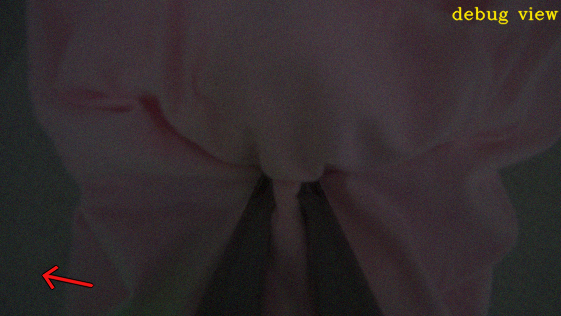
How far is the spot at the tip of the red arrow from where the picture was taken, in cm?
9.1 centimetres

